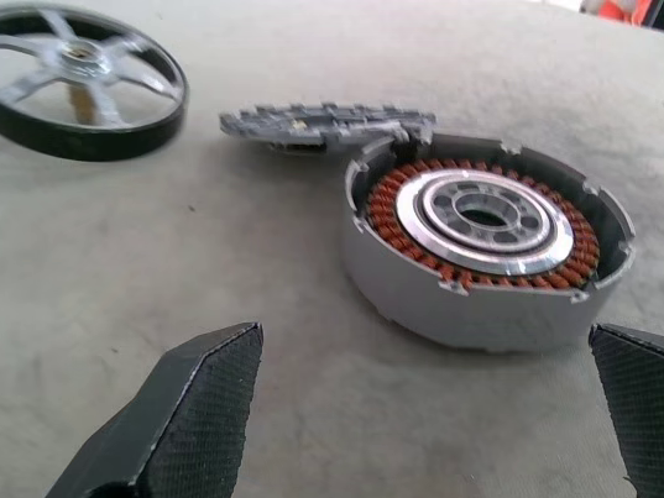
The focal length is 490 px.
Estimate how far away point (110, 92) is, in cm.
23.9
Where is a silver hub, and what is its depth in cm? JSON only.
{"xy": [486, 223], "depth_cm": 17.4}
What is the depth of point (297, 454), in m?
0.12
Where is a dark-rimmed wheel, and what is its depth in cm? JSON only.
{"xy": [85, 50], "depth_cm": 21.0}
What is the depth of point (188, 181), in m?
0.20
